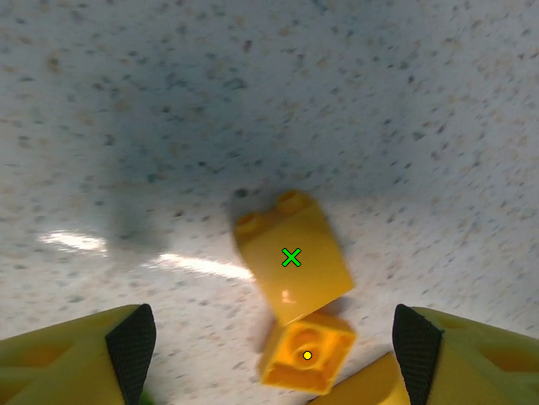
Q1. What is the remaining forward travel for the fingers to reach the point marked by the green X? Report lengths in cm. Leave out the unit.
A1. 2.4

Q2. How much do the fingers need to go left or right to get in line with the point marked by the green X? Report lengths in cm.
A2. right 0.6

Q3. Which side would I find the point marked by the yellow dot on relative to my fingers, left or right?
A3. right

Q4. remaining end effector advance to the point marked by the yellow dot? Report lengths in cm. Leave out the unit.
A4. 2.5

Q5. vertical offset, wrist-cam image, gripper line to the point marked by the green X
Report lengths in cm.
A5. up 0.5

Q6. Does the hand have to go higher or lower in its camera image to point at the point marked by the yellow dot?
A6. down

